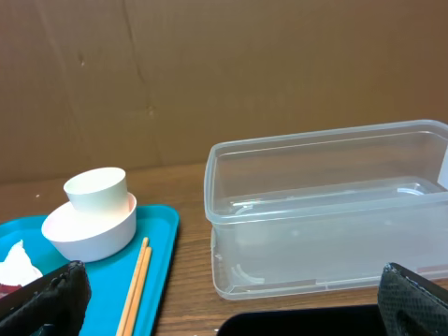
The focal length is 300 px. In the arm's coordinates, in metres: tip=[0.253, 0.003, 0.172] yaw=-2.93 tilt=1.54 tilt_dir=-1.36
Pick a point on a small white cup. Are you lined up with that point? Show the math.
Small white cup: at (94, 188)
Spot straight below the gripper: below the image
Error right in the image ≈ -0.196 m
Error up in the image ≈ 0.276 m
Image right, in the arm's axes = (cos(yaw), sin(yaw)) = (cos(-2.93), sin(-2.93)) = (-0.978, -0.210)
Image up, in the arm's axes = (-sin(yaw), cos(yaw)) = (0.210, -0.978)
Move = error right × image right + error up × image up = -0.196 × (-0.978, -0.210) + 0.276 × (0.210, -0.978) = (0.250, -0.229) m
Target = tip + move = (0.253, 0.003) + (0.250, -0.229) = (0.503, -0.226) m
Length of the move = √(0.250² + (-0.229)²) = 0.339 m
Lined up (within 0.02 m)? 0.339 ≥ 0.02, so no
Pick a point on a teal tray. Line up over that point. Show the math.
Teal tray: at (110, 270)
Spot straight below the gripper: below the image
Error right in the image ≈ -0.172 m
Error up in the image ≈ 0.206 m
Image right, in the arm's axes = (cos(yaw), sin(yaw)) = (cos(-2.93), sin(-2.93)) = (-0.978, -0.210)
Image up, in the arm's axes = (-sin(yaw), cos(yaw)) = (0.210, -0.978)
Move = error right × image right + error up × image up = -0.172 × (-0.978, -0.210) + 0.206 × (0.210, -0.978) = (0.211, -0.165) m
Target = tip + move = (0.253, 0.003) + (0.211, -0.165) = (0.464, -0.162) m
Length of the move = √(0.211² + (-0.165)²) = 0.268 m
Already lined up (within 0.02 m)? 0.268 ≥ 0.02, so no
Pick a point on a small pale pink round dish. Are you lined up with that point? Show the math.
Small pale pink round dish: at (88, 240)
Spot straight below the gripper: below the image
Error right in the image ≈ -0.187 m
Error up in the image ≈ 0.211 m
Image right, in the arm's axes = (cos(yaw), sin(yaw)) = (cos(-2.93), sin(-2.93)) = (-0.978, -0.210)
Image up, in the arm's axes = (-sin(yaw), cos(yaw)) = (0.210, -0.978)
Move = error right × image right + error up × image up = -0.187 × (-0.978, -0.210) + 0.211 × (0.210, -0.978) = (0.227, -0.167) m
Target = tip + move = (0.253, 0.003) + (0.227, -0.167) = (0.480, -0.164) m
Length of the move = √(0.227² + (-0.167)²) = 0.282 m
Lined up (within 0.02 m)? 0.282 ≥ 0.02, so no
